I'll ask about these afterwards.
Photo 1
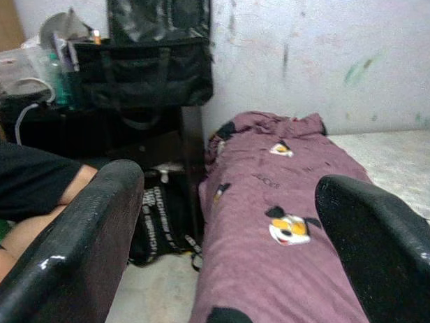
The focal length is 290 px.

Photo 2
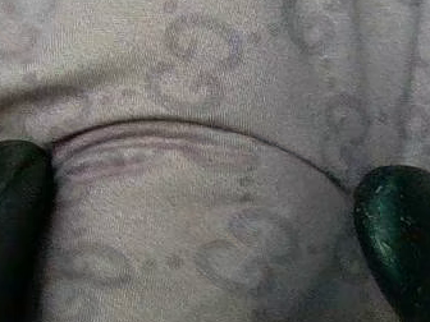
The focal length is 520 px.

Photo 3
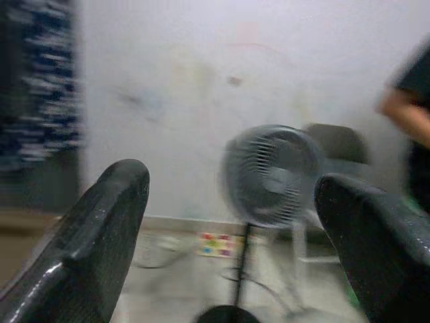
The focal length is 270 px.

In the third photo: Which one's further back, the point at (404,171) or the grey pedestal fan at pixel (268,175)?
point at (404,171)
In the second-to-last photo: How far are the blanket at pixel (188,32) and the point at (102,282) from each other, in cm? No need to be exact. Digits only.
4
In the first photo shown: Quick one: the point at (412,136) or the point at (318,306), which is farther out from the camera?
point at (412,136)
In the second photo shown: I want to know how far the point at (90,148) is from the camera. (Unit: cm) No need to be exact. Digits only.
9
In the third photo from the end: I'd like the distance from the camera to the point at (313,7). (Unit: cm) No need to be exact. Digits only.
114
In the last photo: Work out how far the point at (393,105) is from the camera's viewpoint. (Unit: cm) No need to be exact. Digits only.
85
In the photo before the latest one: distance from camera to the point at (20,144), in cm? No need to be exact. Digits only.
8
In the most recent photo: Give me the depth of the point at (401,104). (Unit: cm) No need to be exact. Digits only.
84
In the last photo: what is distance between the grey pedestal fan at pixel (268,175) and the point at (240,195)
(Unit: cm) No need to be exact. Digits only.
8
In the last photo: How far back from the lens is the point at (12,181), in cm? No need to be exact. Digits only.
88
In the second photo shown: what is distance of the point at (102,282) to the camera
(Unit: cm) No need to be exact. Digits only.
8
